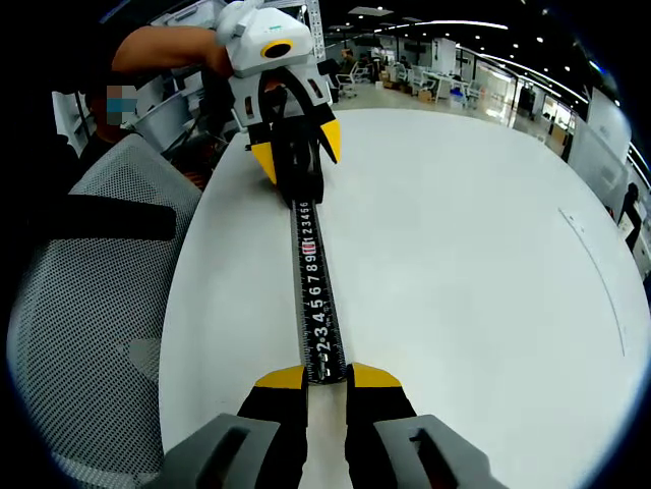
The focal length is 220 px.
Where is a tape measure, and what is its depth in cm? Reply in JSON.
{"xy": [323, 357], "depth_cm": 11.7}
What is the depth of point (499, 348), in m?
0.114
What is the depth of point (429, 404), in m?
0.104
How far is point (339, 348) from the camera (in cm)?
12.0
